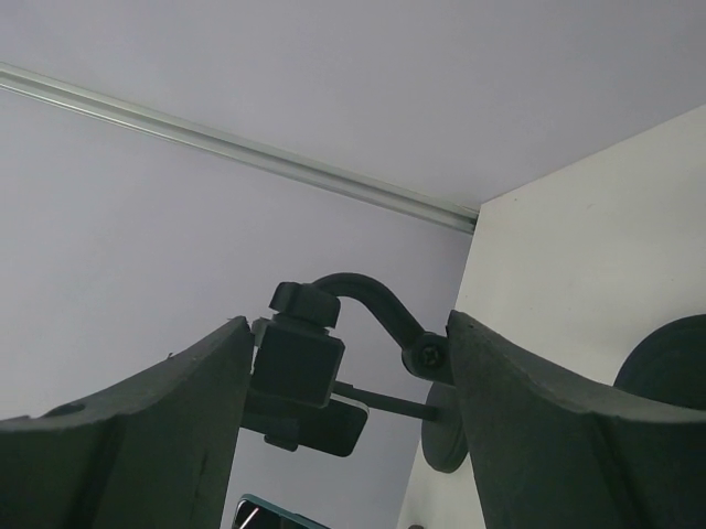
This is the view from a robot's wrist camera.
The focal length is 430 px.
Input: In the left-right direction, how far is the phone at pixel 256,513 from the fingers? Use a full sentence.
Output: Seen from the wrist camera, the phone at pixel 256,513 is offset from the fingertips by 10.0 centimetres to the left.
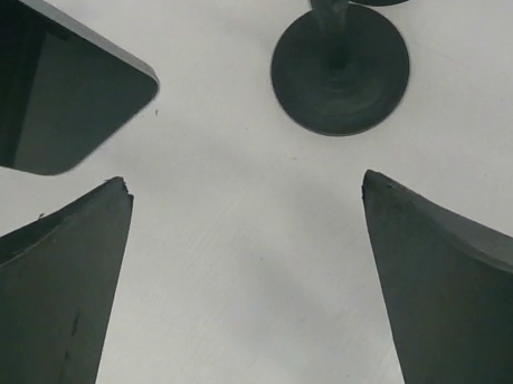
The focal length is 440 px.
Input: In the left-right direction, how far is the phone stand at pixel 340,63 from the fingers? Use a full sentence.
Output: Seen from the wrist camera, the phone stand at pixel 340,63 is offset from the fingertips by 7.3 centimetres to the right.
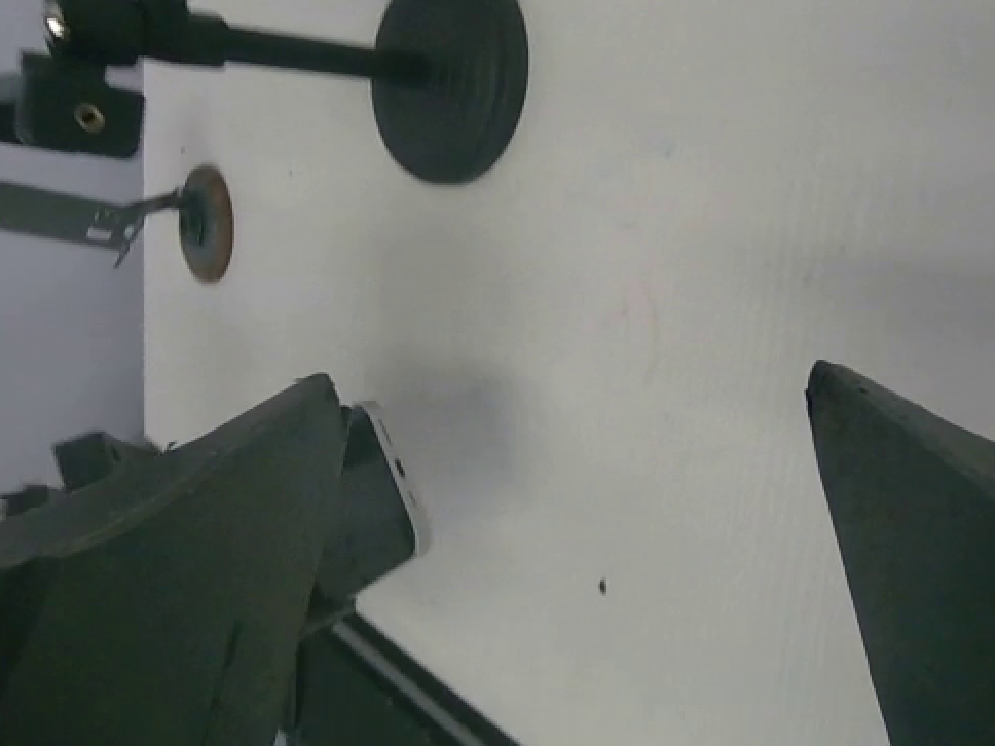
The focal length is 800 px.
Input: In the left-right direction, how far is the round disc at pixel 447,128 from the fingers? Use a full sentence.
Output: Seen from the wrist camera, the round disc at pixel 447,128 is offset from the fingertips by 6.5 centimetres to the left.
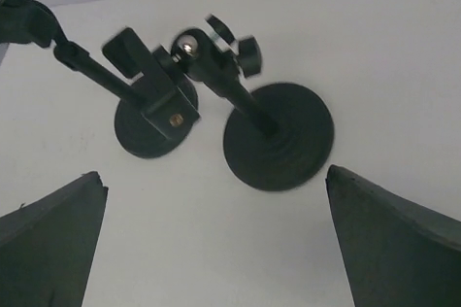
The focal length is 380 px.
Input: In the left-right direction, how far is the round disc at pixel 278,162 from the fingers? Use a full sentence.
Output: Seen from the wrist camera, the round disc at pixel 278,162 is offset from the fingertips by 5.6 centimetres to the right.
